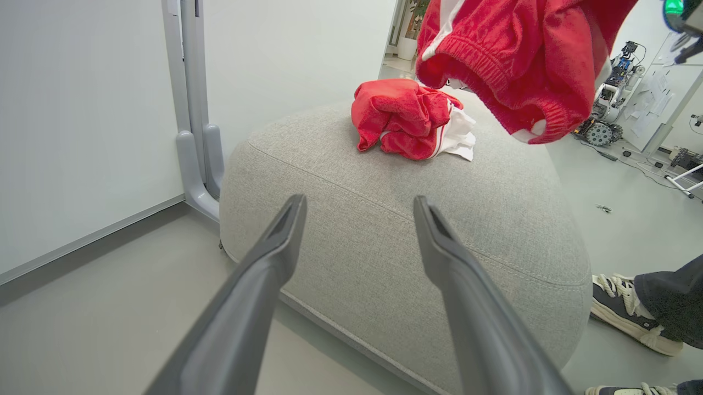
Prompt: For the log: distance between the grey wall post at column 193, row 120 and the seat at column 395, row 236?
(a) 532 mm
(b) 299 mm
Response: (a) 532 mm

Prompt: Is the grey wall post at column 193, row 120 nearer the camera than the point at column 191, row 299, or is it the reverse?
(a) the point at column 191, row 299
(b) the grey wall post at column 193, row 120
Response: (a) the point at column 191, row 299

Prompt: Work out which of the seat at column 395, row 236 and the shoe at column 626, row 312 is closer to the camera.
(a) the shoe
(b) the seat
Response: (b) the seat

